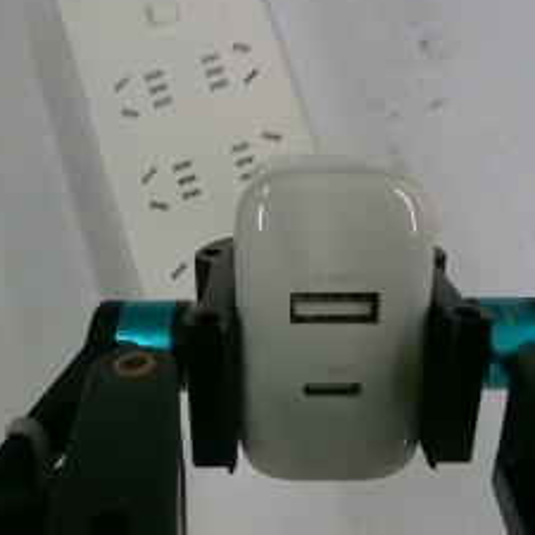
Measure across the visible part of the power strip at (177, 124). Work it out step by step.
Real size ≈ 8.6 cm
Edges: (101, 148), (294, 88)
Size in the image = sqrt((294 - 101)^2 + (148 - 88)^2) = 202 px
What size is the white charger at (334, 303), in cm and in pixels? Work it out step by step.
Real size ≈ 5.4 cm
Edges: (334, 158), (334, 479)
Size in the image = 479 - 158 = 321 px
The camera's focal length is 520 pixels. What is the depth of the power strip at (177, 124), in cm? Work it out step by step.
Distance from the camera = focal length * real size / size in the image = 520 * 8.6 / 202 = 22.1 cm
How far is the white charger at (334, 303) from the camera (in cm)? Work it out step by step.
Distance from the camera = focal length * real size / size in the image = 520 * 5.4 / 321 = 8.7 cm
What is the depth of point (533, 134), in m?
0.252
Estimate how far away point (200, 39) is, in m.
0.223
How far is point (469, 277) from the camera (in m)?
0.240
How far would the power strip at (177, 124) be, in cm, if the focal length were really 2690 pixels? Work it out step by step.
Distance from the camera = focal length * real size / size in the image = 2690 * 8.6 / 202 = 114.5 cm
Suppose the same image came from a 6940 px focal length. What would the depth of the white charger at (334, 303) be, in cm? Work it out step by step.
Distance from the camera = focal length * real size / size in the image = 6940 * 5.4 / 321 = 116.7 cm
